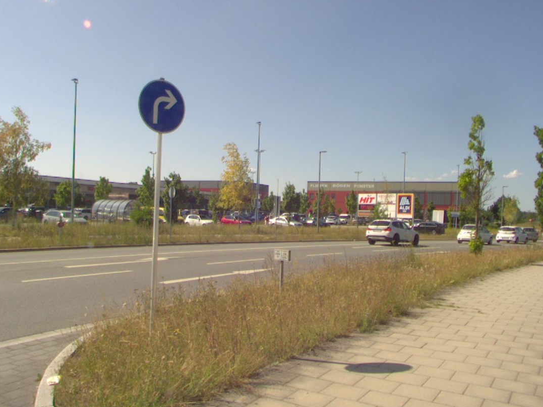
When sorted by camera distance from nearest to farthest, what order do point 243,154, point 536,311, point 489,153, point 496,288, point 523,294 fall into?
1. point 536,311
2. point 523,294
3. point 496,288
4. point 489,153
5. point 243,154

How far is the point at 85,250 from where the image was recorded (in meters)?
18.5

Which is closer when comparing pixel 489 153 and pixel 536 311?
pixel 536 311

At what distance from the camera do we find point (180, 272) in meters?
12.7

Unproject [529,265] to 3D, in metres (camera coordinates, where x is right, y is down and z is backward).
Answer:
(10.01, 2.32, -19.89)

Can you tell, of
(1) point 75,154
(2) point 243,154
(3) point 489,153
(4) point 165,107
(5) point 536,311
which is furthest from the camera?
(2) point 243,154

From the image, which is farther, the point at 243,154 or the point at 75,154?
the point at 243,154

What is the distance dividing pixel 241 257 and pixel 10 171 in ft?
46.9

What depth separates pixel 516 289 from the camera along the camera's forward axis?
11906mm

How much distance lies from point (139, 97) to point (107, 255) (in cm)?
1211

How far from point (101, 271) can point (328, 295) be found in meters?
6.29

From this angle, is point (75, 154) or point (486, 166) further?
point (75, 154)

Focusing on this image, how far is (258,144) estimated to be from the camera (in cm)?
5004

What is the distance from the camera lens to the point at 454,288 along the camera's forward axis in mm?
11793

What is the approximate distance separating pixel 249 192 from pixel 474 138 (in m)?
21.7

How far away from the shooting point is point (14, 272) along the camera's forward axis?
11210mm

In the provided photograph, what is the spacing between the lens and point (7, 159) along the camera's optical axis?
967 inches

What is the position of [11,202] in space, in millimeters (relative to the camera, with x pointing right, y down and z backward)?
(-13299, -47, -24502)

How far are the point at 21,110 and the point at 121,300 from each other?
20.9 meters

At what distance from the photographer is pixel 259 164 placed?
1971 inches

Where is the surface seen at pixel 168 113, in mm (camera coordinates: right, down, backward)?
(-1210, -1007, -5737)

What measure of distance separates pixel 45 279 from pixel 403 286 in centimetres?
735

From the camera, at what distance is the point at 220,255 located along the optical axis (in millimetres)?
18522
